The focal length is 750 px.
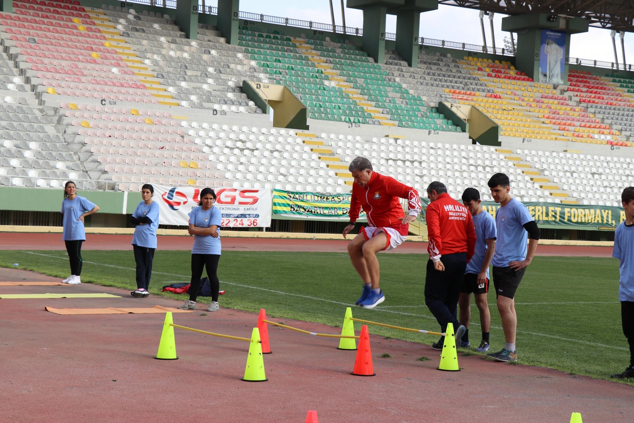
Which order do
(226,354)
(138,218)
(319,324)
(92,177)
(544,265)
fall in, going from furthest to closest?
(92,177)
(544,265)
(138,218)
(319,324)
(226,354)

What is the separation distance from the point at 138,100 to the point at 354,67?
52.1ft

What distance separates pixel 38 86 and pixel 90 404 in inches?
1200

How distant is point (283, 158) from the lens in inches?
1382

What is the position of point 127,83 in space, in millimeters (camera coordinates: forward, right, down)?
(36469, -9166, -6190)

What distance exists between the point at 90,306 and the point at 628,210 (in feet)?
24.9

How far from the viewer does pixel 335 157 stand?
3675cm

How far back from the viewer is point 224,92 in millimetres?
39219

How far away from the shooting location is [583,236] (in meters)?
39.2

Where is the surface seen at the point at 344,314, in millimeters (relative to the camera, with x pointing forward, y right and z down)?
(11734, 420, 1597)

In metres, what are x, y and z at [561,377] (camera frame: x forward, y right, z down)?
(7.48, 2.42, 1.65)

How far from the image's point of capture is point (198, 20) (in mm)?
44938

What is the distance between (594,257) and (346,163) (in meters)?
12.6

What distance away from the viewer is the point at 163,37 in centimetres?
4128

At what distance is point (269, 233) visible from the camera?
3098 centimetres

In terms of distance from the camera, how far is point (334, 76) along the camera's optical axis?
45062 mm

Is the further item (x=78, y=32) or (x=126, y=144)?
(x=78, y=32)

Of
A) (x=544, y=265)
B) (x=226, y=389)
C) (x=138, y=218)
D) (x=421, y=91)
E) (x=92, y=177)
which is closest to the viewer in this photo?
(x=226, y=389)

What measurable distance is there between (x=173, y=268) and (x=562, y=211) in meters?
24.4

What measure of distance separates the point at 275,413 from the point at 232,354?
8.21 ft

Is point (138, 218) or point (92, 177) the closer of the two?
point (138, 218)

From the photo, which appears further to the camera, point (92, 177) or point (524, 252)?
point (92, 177)

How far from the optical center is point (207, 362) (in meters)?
7.60
